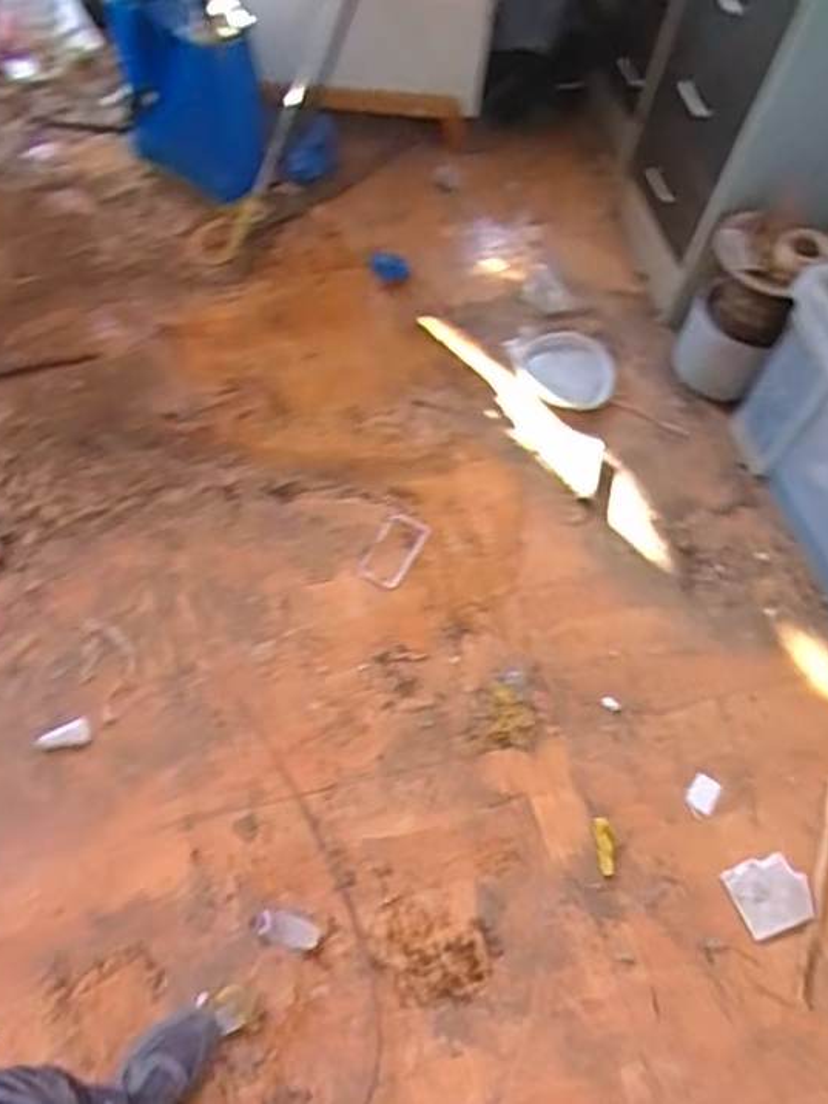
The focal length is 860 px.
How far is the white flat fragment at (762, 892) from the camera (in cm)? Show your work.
Opposite edges: (753, 858), (789, 931)
True size ≈ 13.2 cm
Apparent size = √((789 − 753)² + (931 − 858)²) = 81 px
Depth = focal length × true size ÷ apparent size = 860 × 13.2 ÷ 81 = 140.1 cm
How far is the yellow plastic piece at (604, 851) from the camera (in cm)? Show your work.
Opposite edges: (599, 817), (610, 879)
True size ≈ 10.4 cm
Apparent size = √((610 − 599)² + (879 − 817)²) = 63 px
Depth = focal length × true size ÷ apparent size = 860 × 10.4 ÷ 63 = 142.0 cm
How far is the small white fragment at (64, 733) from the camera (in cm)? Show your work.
Opposite edges: (37, 747), (90, 724)
True size ≈ 9.9 cm
Apparent size = √((90 − 37)² + (747 − 724)²) = 58 px
Depth = focal length × true size ÷ apparent size = 860 × 9.9 ÷ 58 = 146.8 cm
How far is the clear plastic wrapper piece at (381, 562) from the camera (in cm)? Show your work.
Opposite edges: (413, 516), (372, 584)
True size ≈ 15.4 cm
Apparent size = √((413 − 372)² + (584 − 516)²) = 79 px
Depth = focal length × true size ÷ apparent size = 860 × 15.4 ÷ 79 = 167.6 cm
